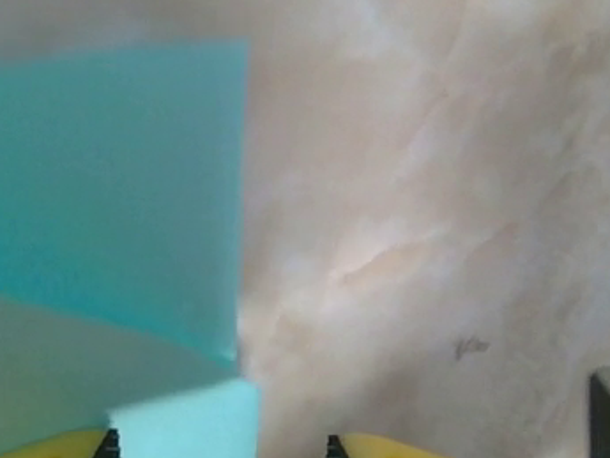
Could you estimate how far the spot at pixel x=244, y=255 is from the camera? [cm] Roughly is fine.
=> It's 11 cm away.
Depth of the spot at pixel x=209, y=432 from the viewer? [cm] Roughly is fine.
=> 11 cm.
Find the distance between the spot at pixel x=418, y=145 and the camera. [cm] Roughly is fine.
=> 13 cm, roughly.
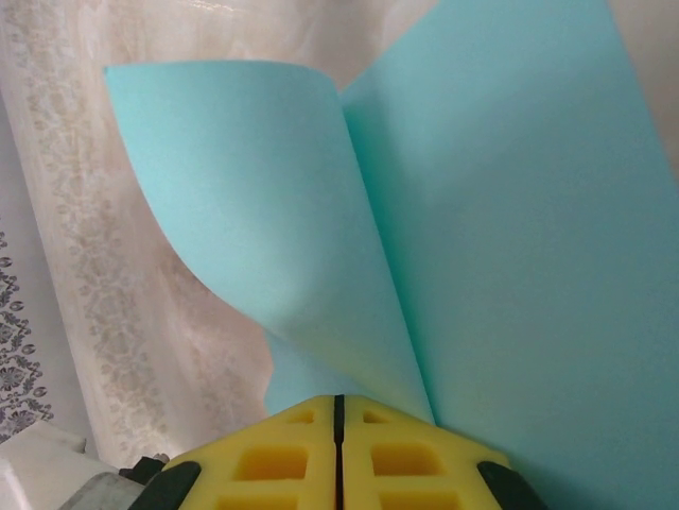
Could you estimate how far the spot at pixel x=421, y=50 is from the camera? [cm] Roughly is fine.
=> It's 6 cm away.
Depth of the spot at pixel x=301, y=369 from the viewer? [cm] Roughly is fine.
=> 10 cm.
Find the distance between the spot at pixel x=463, y=379 and the camera. [cm] Roughly is fine.
=> 7 cm, roughly.
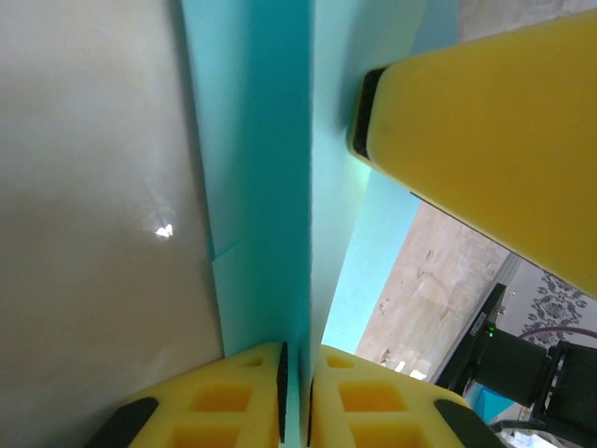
Could you estimate how far the spot at pixel x=222, y=263 is from the camera? [cm] Roughly is fine.
=> It's 7 cm away.
Depth of the spot at pixel x=507, y=16 from the viewer? [cm] Roughly is fine.
=> 16 cm.
Find the distance between the spot at pixel x=357, y=62 and the camera. [cm] Roughly is fine.
=> 7 cm, roughly.
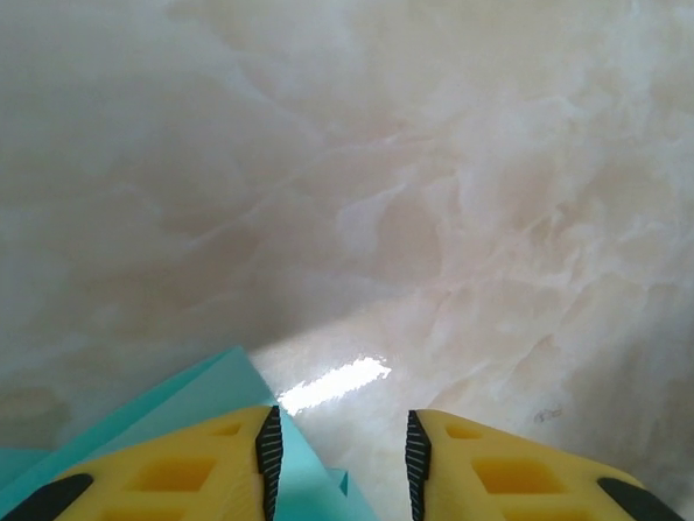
Could you estimate how far the spot at pixel x=107, y=272 is from the camera? [cm] Roughly is fine.
=> It's 9 cm away.
Depth of the spot at pixel x=518, y=40 from the viewer? [cm] Roughly is fine.
=> 13 cm.
Find the distance between the spot at pixel x=464, y=18 and the camera. [cm] Roughly is fine.
=> 12 cm, roughly.
